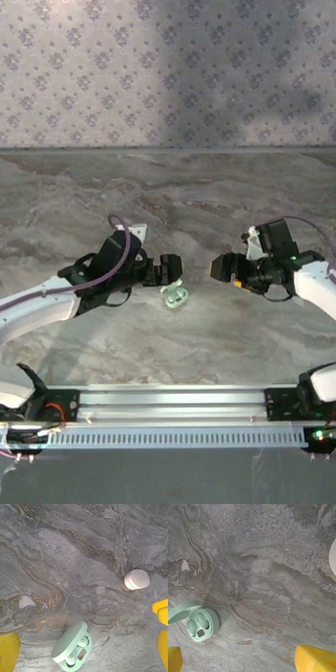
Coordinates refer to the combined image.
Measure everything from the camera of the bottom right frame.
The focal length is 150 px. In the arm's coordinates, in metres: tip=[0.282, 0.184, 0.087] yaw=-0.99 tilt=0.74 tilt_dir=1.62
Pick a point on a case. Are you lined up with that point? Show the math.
Case: at (192, 623)
Spot straight below the gripper: (282, 625)
Gap right in the image ≈ -0.119 m
Gap up in the image ≈ -0.010 m
Image right, in the arm's axes = (cos(yaw), sin(yaw)) = (cos(-0.99), sin(-0.99)) = (0.549, -0.836)
Image up, in the arm's axes = (-sin(yaw), cos(yaw)) = (0.836, 0.549)
Move = gap right × image right + gap up × image up = -0.119 × (0.549, -0.836) + (-0.010) × (0.836, 0.549) = (-0.074, 0.094) m
Target = tip + move = (0.282, 0.184) + (-0.074, 0.094) = (0.208, 0.278) m
Distance to move = √((-0.074)² + 0.094²) = 0.120 m
Lined up (within 0.02 m)? 0.120 ≥ 0.02, so no
